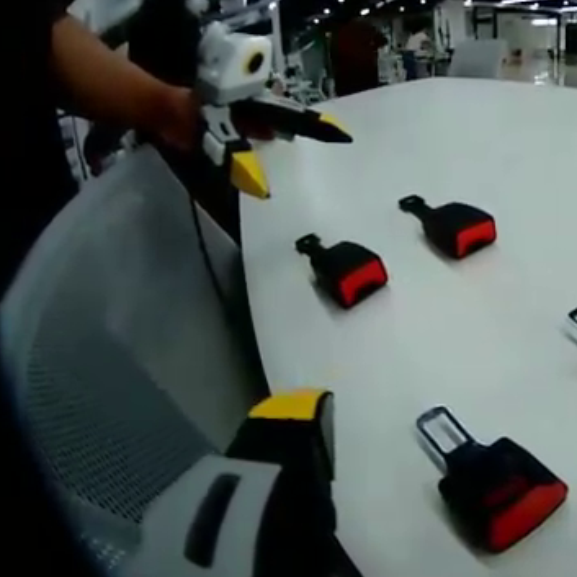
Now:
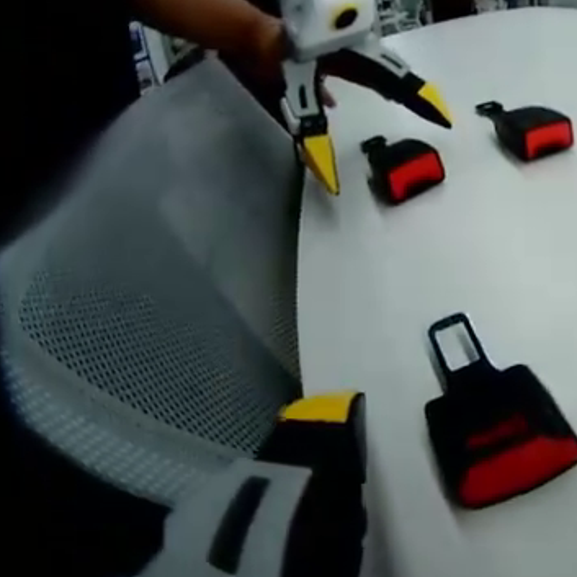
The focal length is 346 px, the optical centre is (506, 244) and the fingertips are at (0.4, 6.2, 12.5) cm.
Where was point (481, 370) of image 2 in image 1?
[471, 448]
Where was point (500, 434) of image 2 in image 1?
[508, 491]
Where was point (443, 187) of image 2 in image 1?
[389, 290]
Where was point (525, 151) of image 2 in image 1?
[456, 249]
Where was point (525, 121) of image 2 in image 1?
[454, 222]
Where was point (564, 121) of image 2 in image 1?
[488, 219]
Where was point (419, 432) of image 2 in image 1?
[432, 506]
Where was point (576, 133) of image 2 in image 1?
[497, 228]
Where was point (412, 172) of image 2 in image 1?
[359, 278]
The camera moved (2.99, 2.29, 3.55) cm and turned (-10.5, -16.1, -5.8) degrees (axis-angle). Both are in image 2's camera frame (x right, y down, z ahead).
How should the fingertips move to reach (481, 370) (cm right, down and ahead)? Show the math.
In image 1: (471, 448)
Lens distortion: too large to triangulate
Depth by eye ~ 13.5 cm
Right of the camera ~ -1.0 cm
Down from the camera ~ 5.2 cm
From the fingertips = (right, down, depth) - fingertips = (-1.0, 5.2, 13.5) - (0.4, 6.2, 12.5) = (-1.4, -1.0, 1.0) cm
Between the fingers? maybe
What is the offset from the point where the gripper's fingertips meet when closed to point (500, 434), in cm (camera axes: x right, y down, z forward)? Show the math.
In image 1: (508, 491)
Lens distortion: too large to triangulate
Depth by eye ~ 10.6 cm
Right of the camera ~ -0.2 cm
Down from the camera ~ 6.5 cm
From the fingertips = (right, down, depth) - fingertips = (-0.2, 6.5, 10.6) - (0.4, 6.2, 12.5) = (-0.6, 0.3, -1.9) cm
Between the fingers? yes
